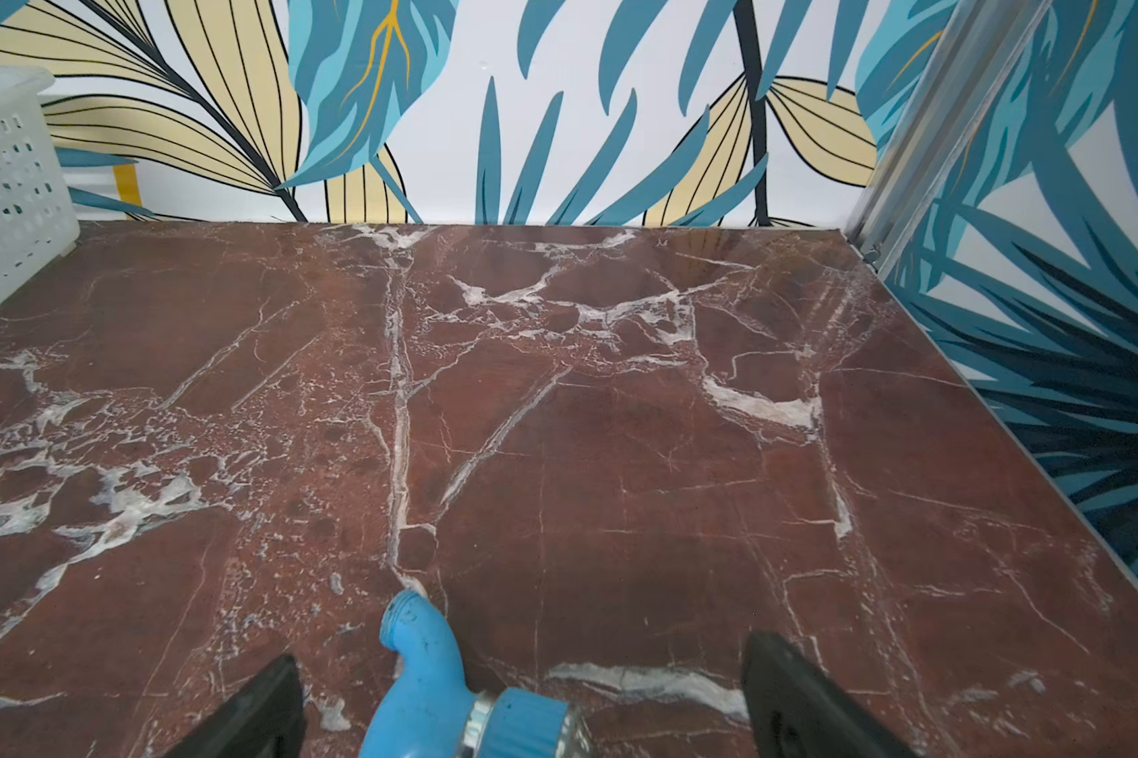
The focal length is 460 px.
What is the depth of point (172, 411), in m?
0.255
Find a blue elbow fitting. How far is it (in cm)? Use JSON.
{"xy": [462, 748], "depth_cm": 13.4}
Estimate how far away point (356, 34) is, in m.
0.340
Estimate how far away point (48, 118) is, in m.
0.380
